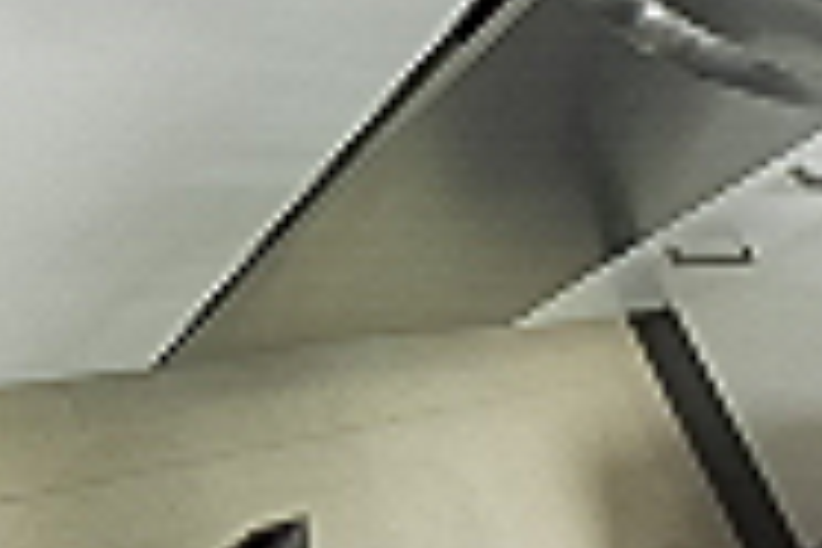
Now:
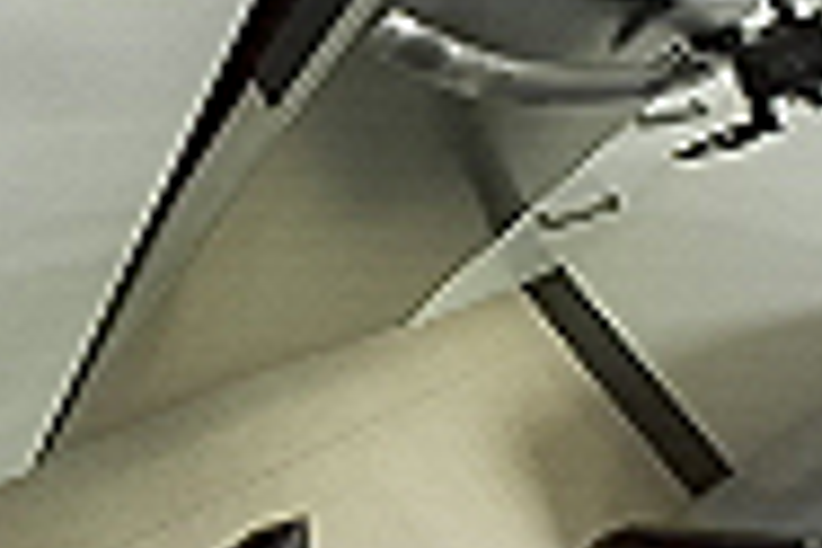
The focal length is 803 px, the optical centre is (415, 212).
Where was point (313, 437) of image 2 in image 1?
[399, 408]
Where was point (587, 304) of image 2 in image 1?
[692, 352]
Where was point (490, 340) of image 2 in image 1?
[586, 362]
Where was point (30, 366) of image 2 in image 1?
[181, 273]
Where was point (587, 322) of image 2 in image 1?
[687, 369]
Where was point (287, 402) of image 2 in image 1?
[381, 369]
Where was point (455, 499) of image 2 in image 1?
[519, 505]
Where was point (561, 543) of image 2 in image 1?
out of view
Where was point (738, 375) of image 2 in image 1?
out of view
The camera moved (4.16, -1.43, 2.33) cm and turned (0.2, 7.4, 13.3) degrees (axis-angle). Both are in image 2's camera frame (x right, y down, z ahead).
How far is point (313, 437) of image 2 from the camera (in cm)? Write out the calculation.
In image 1: (399, 408)
Lens distortion: small
Without the rotation = (399, 408) rotated by (-0.2, -7.4, -13.3) degrees = (342, 423)
Shift in x = 342 − 313 = 29 px
Pixels from centre = 342 − 415 = -73 px
Depth = (focal length × move right − pixels from centre × move ahead) / shift = (803 × 4.16 − (-73) × 2.33) / 29 = (3340.48 − (-170.09)) / 29 = 3510.57 / 29 = 121.1 cm
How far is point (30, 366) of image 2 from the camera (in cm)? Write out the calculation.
In image 1: (181, 273)
Lens distortion: small
Without the rotation = (181, 273) rotated by (-0.2, -7.4, -13.3) degrees = (86, 346)
Shift in x = 86 − 30 = 56 px
Pixels from centre = 86 − 415 = -329 px
Depth = (focal length × move right − pixels from centre × move ahead) / shift = (803 × 4.16 − (-329) × 2.33) / 56 = (3340.48 − (-766.57)) / 56 = 4107.05 / 56 = 73.3 cm
